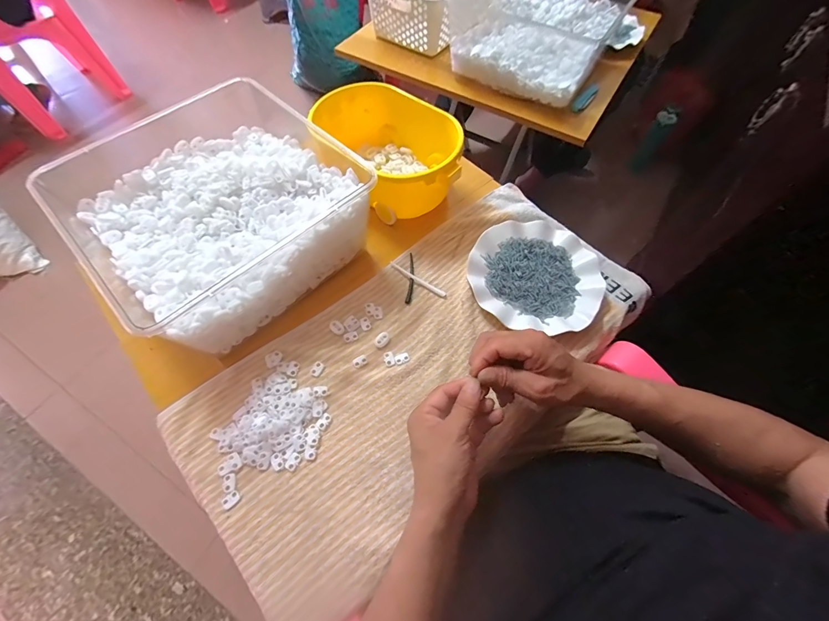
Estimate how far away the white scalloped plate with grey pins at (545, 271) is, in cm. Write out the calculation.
Opposite edges: (466, 278), (603, 278)
Physical size across the view: about 19.5 cm
Size in the image = 603 - 466 = 137 px
Focal length: about 360 px
Depth = focal length * physical size / size in the image = 360 * 19.5 / 137 = 51.2 cm
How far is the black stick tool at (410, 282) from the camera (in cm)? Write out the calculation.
Opposite edges: (412, 253), (408, 304)
Physical size across the view: about 7.4 cm
Size in the image = sqrt((412 - 408)^2 + (304 - 253)^2) = 51 px
Depth = focal length * physical size / size in the image = 360 * 7.4 / 51 = 52.2 cm
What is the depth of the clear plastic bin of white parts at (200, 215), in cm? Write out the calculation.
Opposite edges: (122, 325), (359, 155)
Physical size across the view: about 39.0 cm
Size in the image = sqrt((359 - 122)^2 + (325 - 155)^2) = 292 px
Depth = focal length * physical size / size in the image = 360 * 39.0 / 292 = 48.1 cm
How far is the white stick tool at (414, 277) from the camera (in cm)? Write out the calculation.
Opposite edges: (389, 264), (446, 297)
Physical size across the view: about 9.4 cm
Size in the image = sqrt((446 - 389)^2 + (297 - 264)^2) = 66 px
Depth = focal length * physical size / size in the image = 360 * 9.4 / 66 = 51.3 cm
